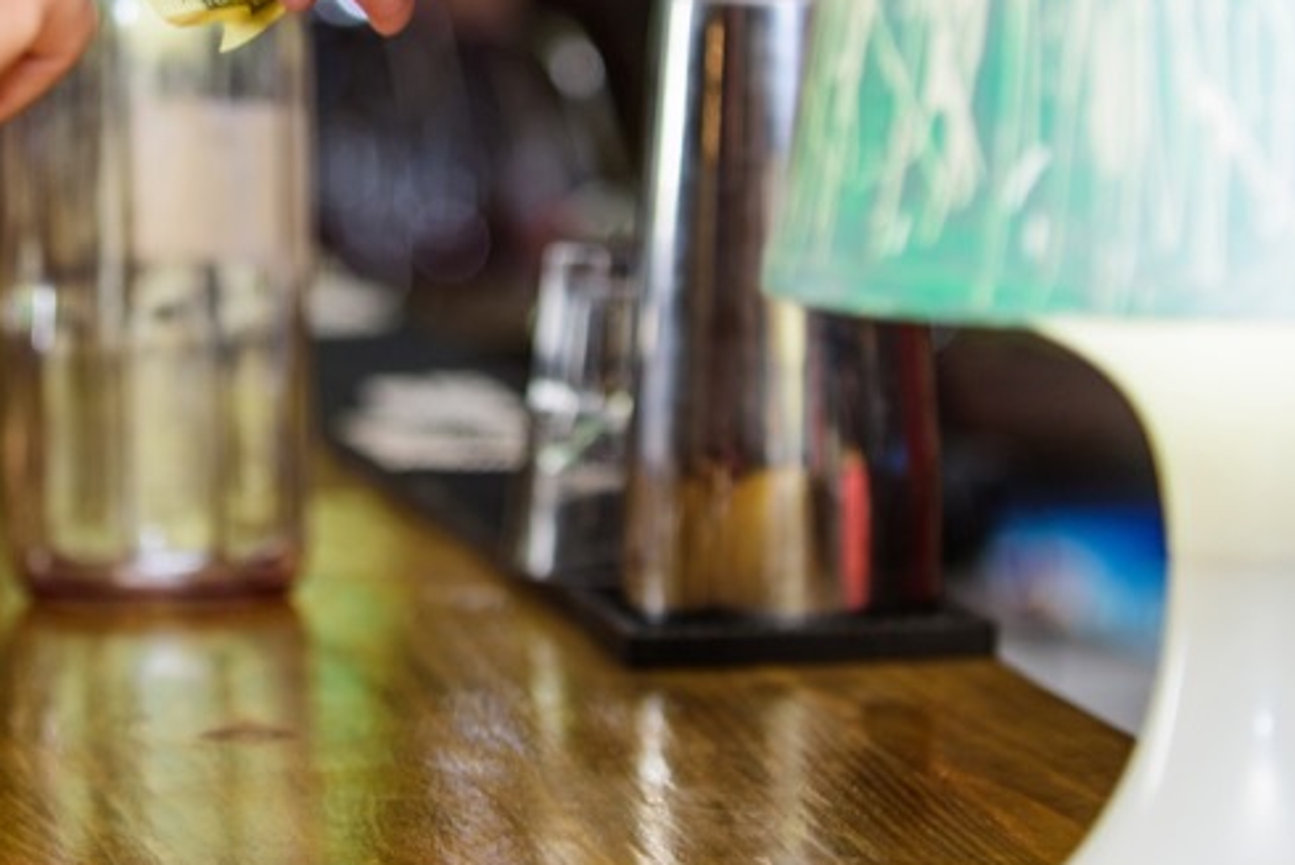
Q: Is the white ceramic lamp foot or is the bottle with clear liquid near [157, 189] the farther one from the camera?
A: The bottle with clear liquid
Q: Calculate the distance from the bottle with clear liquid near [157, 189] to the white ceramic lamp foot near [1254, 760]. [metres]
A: 0.50 m
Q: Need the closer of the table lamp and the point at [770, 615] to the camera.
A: The table lamp
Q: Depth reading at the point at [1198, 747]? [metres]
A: 1.17 m
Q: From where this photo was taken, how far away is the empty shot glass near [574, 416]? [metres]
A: 1.58 m
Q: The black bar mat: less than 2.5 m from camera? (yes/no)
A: Yes
